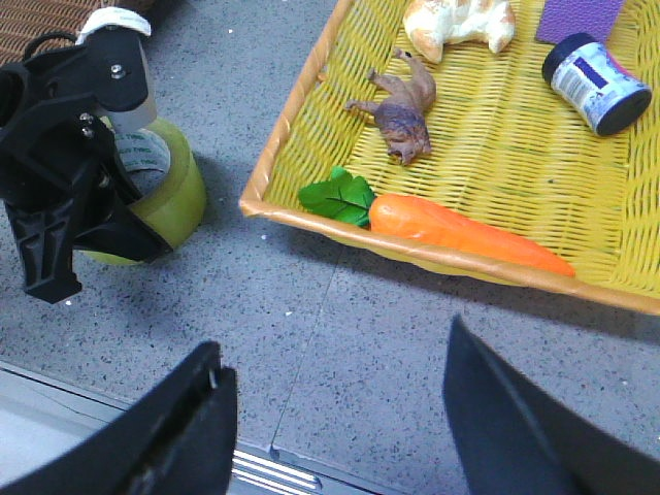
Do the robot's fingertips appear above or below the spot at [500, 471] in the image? Above.
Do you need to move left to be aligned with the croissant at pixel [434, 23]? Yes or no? No.
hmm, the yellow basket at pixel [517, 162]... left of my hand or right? right
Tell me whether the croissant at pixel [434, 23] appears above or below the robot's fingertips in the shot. Above.
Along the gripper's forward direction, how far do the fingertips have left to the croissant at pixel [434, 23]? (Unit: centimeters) 39
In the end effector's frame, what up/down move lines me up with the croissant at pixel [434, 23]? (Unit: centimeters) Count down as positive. -9
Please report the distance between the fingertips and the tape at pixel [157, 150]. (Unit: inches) 13
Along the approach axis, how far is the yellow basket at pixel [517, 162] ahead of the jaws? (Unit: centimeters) 30
